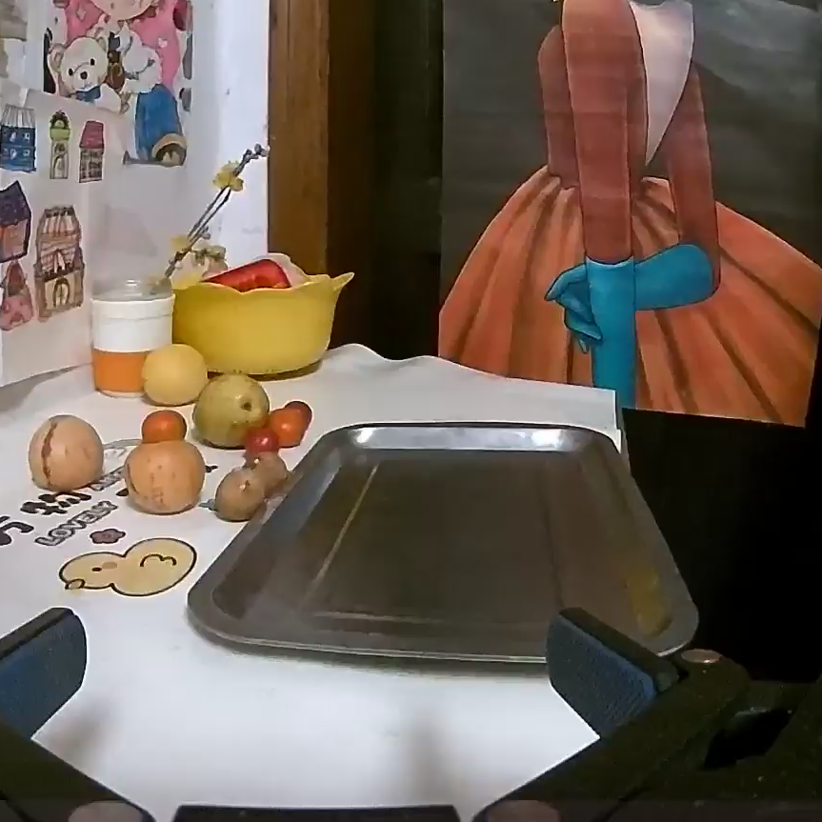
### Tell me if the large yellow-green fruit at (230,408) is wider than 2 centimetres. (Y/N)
Y

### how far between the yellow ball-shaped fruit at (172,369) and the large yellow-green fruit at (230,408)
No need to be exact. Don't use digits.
fifteen centimetres

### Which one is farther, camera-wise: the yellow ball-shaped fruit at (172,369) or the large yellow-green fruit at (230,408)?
the yellow ball-shaped fruit

